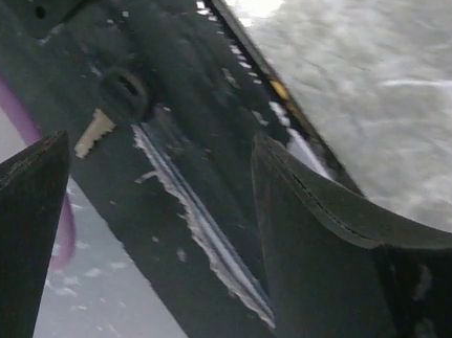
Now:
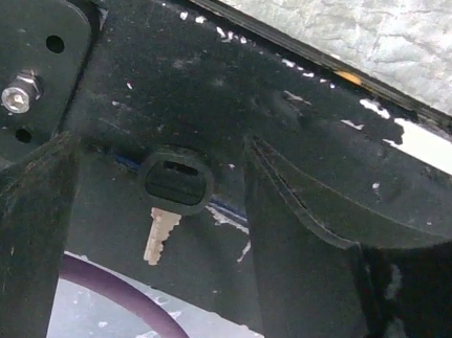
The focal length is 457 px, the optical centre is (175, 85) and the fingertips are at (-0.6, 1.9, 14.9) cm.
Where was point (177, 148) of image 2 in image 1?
[133, 71]
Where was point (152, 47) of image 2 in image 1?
out of view
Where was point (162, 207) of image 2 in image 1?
[103, 110]
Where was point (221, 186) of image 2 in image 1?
[152, 121]
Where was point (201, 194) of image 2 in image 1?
[133, 112]
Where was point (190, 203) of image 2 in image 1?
[123, 116]
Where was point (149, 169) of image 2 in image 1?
[107, 75]
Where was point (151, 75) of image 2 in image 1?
[142, 13]
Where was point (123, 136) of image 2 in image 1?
[104, 47]
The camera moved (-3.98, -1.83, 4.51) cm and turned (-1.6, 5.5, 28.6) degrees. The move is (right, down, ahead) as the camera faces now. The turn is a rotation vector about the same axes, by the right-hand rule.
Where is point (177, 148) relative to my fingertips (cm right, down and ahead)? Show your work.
Match in image 1: (133, 71)
Lens distortion: small
With the camera's turn undone = (133, 71) rotated by (1.6, -5.5, -28.6) degrees = (85, 91)
Parallax in x = 85 - 177 = -92 px
Pixels from centre = 85 - 175 = -90 px
Depth = (focal length · move right - pixels from centre · move ahead) / parallax = (457 · (-3.98) - (-90) · 4.51) / (-92) = (-1818.86 - (-405.9)) / (-92) = -1412.96 / (-92) = 15.4 cm
Right of the camera = (x - centre x) · depth / focal length = (177 - 175) · 15.4 / 457 = 0.1 cm
Down from the camera = (y - centre y) · depth / focal length = (148 - 85) · 15.4 / 457 = 2.1 cm
Offset = (right, down, depth) - fingertips = (0.1, 2.1, 15.4) - (-0.6, 1.9, 14.9) = (0.7, 0.2, 0.5) cm
Between the fingers? yes
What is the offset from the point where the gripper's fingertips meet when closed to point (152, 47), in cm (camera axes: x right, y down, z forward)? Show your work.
Match in image 1: out of view, so can't triangulate
Estimated depth ≈ 14.8 cm
Right of the camera = (x - centre x) · depth / focal length = (152 - 175) · 14.8 / 457 = -0.7 cm
Down from the camera = (y - centre y) · depth / focal length = (47 - 85) · 14.8 / 457 = -1.2 cm
Offset = (right, down, depth) - fingertips = (-0.7, -1.2, 14.8) - (-0.6, 1.9, 14.9) = (-0.1, -3.1, -0.1) cm
Between the fingers? no
